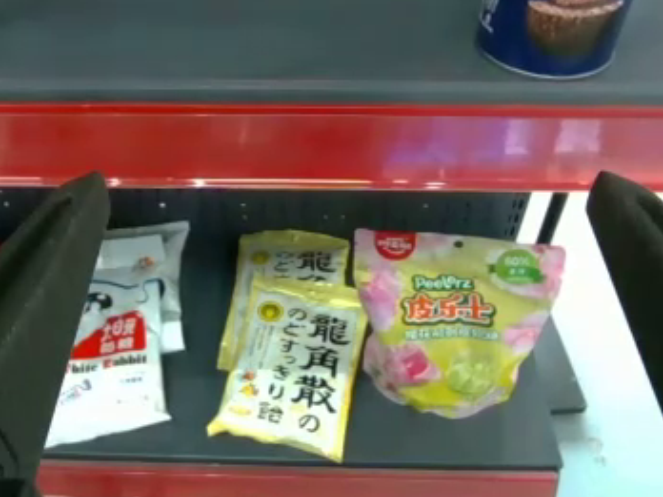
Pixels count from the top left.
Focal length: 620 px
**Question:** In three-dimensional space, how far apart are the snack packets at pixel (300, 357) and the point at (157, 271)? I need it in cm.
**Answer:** 18.6 cm

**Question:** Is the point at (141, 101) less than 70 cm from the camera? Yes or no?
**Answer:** yes

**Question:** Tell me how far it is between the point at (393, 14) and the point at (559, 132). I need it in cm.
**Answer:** 11.3 cm

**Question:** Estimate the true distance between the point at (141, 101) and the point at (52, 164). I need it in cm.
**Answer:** 5.4 cm

